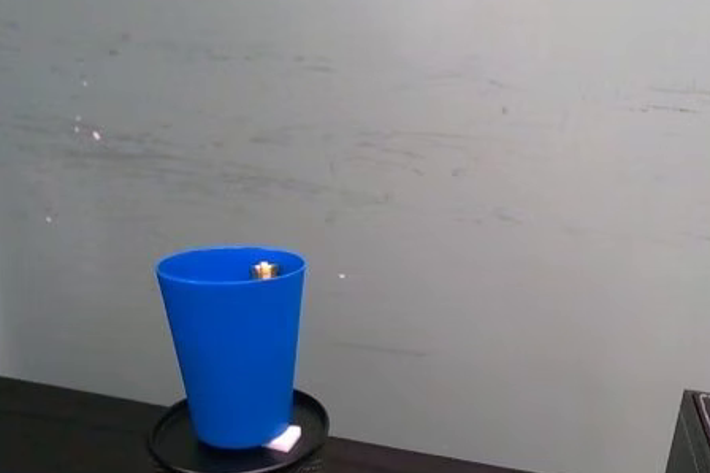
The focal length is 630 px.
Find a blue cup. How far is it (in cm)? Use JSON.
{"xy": [235, 321], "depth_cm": 25.3}
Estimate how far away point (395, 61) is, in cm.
67.7
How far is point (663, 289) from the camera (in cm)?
70.6
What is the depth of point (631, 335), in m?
0.730
